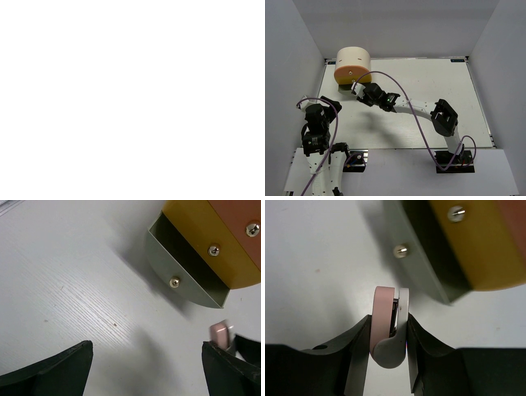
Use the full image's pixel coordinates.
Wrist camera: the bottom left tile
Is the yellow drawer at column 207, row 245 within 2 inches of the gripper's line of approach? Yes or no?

No.

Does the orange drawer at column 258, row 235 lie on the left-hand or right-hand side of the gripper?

In this image, the orange drawer at column 258, row 235 sits on the gripper's right.

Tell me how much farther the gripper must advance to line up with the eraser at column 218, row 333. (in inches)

Depth-wise, along the approach, the eraser at column 218, row 333 lies in front of the fingers by 3.5 inches.

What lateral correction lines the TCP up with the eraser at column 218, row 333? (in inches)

Lining my fingers up with the eraser at column 218, row 333 takes a sideways move of 3.9 inches right.

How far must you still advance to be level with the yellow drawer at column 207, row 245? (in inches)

The axial distance from the jaws to the yellow drawer at column 207, row 245 is 10.0 inches.

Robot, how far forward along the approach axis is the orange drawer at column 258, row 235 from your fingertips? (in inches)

The forward distance from the fingertips along the gripper's axis to the orange drawer at column 258, row 235 is 8.3 inches.

